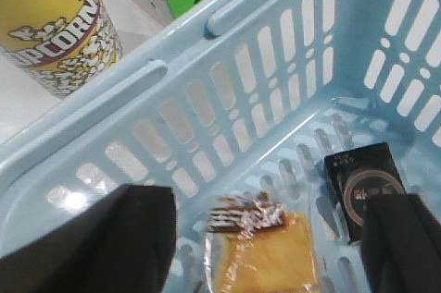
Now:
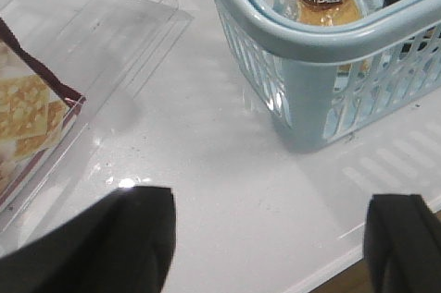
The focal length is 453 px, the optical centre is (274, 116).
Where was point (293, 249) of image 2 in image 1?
out of view
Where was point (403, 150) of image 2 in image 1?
out of view
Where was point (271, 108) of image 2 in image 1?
out of view
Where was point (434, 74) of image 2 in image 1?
out of view
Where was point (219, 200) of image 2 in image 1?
out of view
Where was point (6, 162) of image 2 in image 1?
out of view
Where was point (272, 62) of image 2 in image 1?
out of view
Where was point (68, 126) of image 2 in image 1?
out of view
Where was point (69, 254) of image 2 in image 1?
on the gripper
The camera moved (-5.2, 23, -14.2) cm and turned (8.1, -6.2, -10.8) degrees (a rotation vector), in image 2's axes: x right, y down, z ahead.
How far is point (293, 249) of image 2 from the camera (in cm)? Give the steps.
In image 1: out of view, so can't triangulate
Estimated depth ≈ 37.5 cm
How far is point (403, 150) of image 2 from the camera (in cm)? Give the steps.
In image 1: out of view, so can't triangulate
Estimated depth ≈ 42.2 cm
